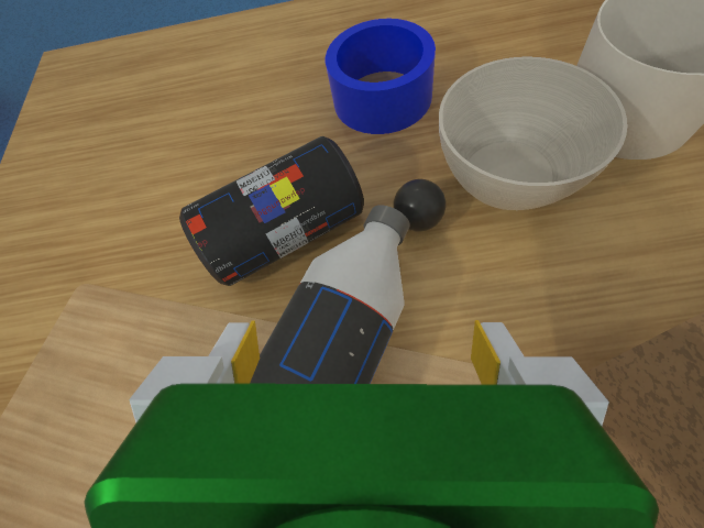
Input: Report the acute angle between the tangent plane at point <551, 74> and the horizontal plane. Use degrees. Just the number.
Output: 82
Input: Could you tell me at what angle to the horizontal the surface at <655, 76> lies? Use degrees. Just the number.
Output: 90
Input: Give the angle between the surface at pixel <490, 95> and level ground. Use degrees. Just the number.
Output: 72
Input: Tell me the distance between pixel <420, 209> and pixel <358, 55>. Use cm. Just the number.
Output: 19.5
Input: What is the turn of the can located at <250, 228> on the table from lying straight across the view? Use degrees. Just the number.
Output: 30
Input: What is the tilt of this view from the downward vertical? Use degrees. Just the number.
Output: 28
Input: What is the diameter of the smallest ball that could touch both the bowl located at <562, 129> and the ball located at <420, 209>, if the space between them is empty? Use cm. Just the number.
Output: 1.4
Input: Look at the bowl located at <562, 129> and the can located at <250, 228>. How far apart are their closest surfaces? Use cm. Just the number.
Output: 6.4
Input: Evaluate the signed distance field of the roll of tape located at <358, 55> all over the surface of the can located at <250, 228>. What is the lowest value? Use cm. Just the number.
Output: 5.7
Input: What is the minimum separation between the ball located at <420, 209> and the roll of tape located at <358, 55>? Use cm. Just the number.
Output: 7.9
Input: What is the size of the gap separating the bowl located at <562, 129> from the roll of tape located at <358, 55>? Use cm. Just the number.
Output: 4.0
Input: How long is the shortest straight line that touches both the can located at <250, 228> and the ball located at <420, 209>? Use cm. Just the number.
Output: 2.2
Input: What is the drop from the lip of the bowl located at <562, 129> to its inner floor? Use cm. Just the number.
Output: 6.1
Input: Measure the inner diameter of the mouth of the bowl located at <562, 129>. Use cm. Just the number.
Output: 11.6
